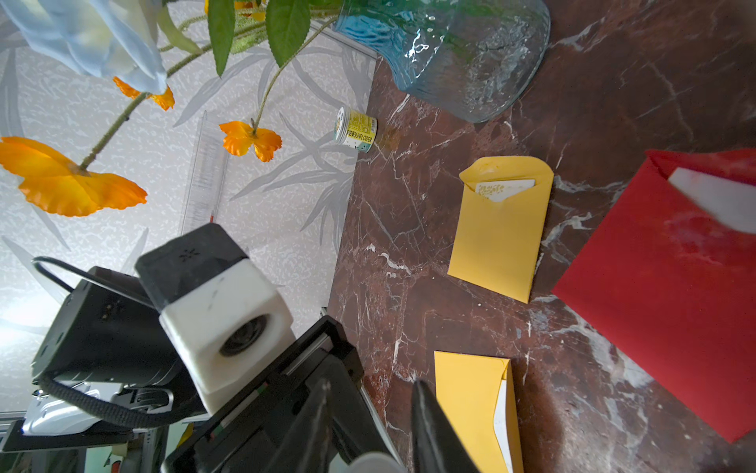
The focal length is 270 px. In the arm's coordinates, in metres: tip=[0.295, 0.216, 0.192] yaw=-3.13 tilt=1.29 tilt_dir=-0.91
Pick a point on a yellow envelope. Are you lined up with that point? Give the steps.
Yellow envelope: pixel (500, 229)
Going straight down, the gripper lands at: (638, 380)
Offset right in the image ≈ -0.073 m
Offset up in the image ≈ 0.128 m
Image right, in the arm's axes = (cos(yaw), sin(yaw)) = (cos(-3.13), sin(-3.13)) = (-1.000, -0.012)
Image up, in the arm's axes = (-sin(yaw), cos(yaw)) = (0.012, -1.000)
Move = offset right × image right + offset up × image up = -0.073 × (-1.000, -0.012) + 0.128 × (0.012, -1.000) = (0.075, -0.127) m
New position = tip + move = (0.295, 0.216) + (0.075, -0.127) = (0.370, 0.089) m
Distance to move = √(0.075² + (-0.127)²) = 0.147 m
Lined up (within 0.02 m)? 0.147 ≥ 0.02, so no
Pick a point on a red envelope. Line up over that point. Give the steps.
Red envelope: pixel (657, 281)
Going straight down, the gripper lands at: (638, 380)
Offset right in the image ≈ 0.028 m
Offset up in the image ≈ 0.053 m
Image right, in the arm's axes = (cos(yaw), sin(yaw)) = (cos(-3.13), sin(-3.13)) = (-1.000, -0.012)
Image up, in the arm's axes = (-sin(yaw), cos(yaw)) = (0.012, -1.000)
Move = offset right × image right + offset up × image up = 0.028 × (-1.000, -0.012) + 0.053 × (0.012, -1.000) = (-0.027, -0.053) m
New position = tip + move = (0.295, 0.216) + (-0.027, -0.053) = (0.268, 0.163) m
Distance to move = √((-0.027)² + (-0.053)²) = 0.059 m
Lined up before moving (within 0.02 m)? 0.059 ≥ 0.02, so no
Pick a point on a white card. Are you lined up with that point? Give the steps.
White card: pixel (497, 189)
Going straight down, the gripper lands at: (638, 380)
Offset right in the image ≈ -0.065 m
Offset up in the image ≈ 0.168 m
Image right, in the arm's axes = (cos(yaw), sin(yaw)) = (cos(-3.13), sin(-3.13)) = (-1.000, -0.012)
Image up, in the arm's axes = (-sin(yaw), cos(yaw)) = (0.012, -1.000)
Move = offset right × image right + offset up × image up = -0.065 × (-1.000, -0.012) + 0.168 × (0.012, -1.000) = (0.067, -0.167) m
New position = tip + move = (0.295, 0.216) + (0.067, -0.167) = (0.362, 0.049) m
Distance to move = √(0.067² + (-0.167)²) = 0.180 m
Lined up (within 0.02 m)? 0.180 ≥ 0.02, so no
